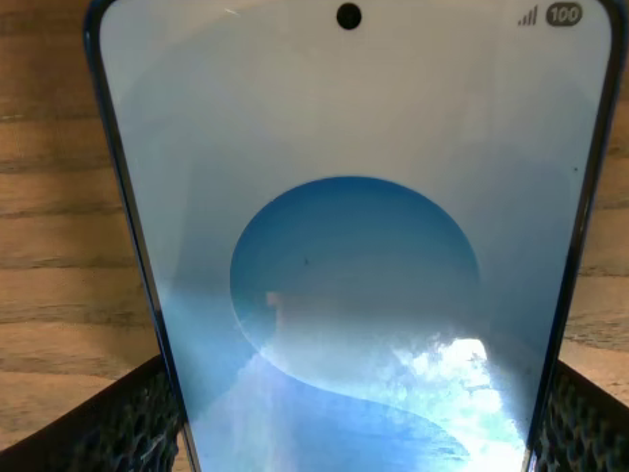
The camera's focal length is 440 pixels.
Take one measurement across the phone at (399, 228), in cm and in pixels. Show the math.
Actual span ≈ 7.5 cm
Edges: (131, 228), (585, 228)
Span in the image = 585 − 131 = 454 px
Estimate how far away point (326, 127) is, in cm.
6.5
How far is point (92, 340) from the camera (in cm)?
9.2
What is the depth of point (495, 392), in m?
0.085
